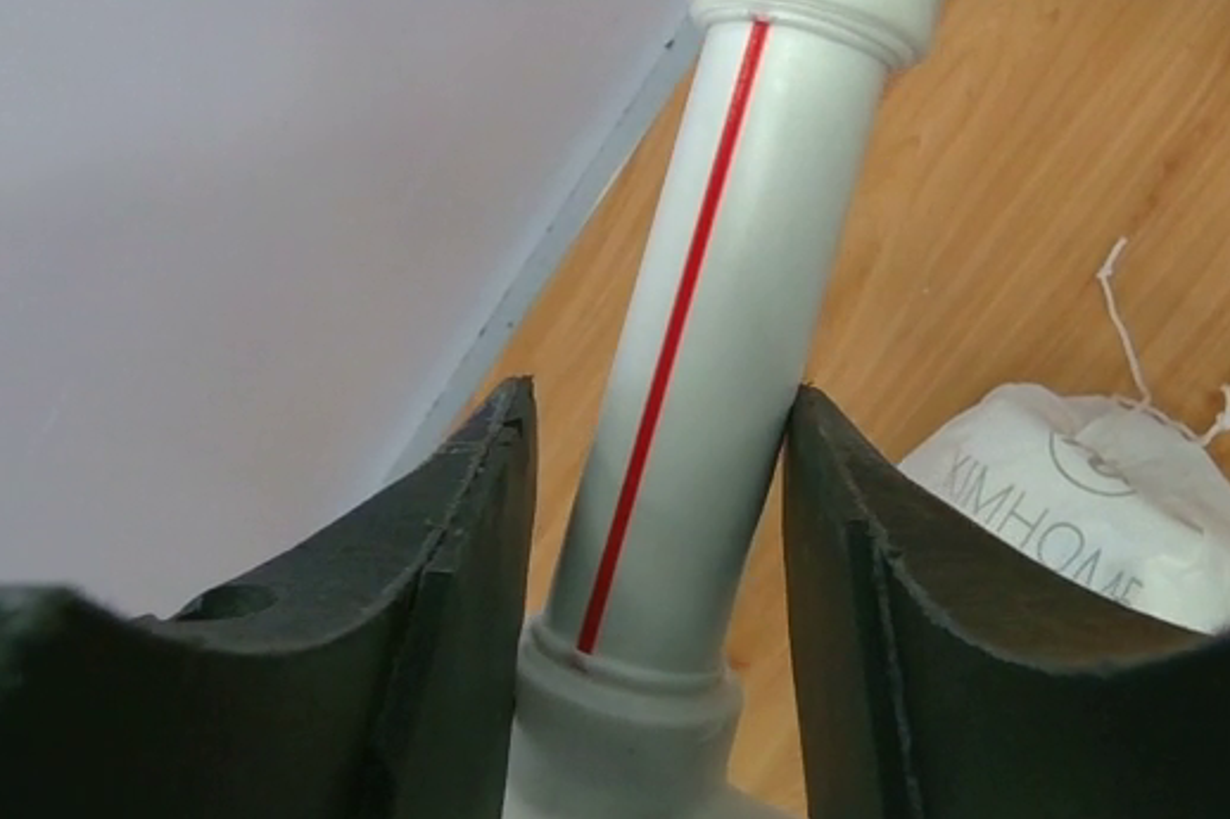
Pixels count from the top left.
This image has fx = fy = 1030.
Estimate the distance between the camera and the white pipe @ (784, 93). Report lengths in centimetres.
~12.6 cm

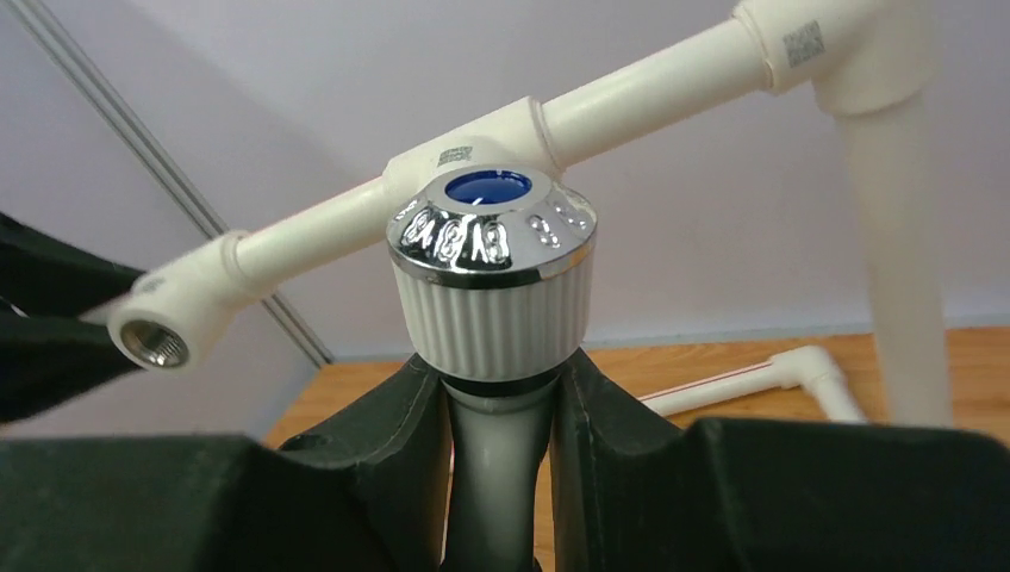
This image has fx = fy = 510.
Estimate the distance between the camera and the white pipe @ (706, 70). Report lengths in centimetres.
~17.3 cm

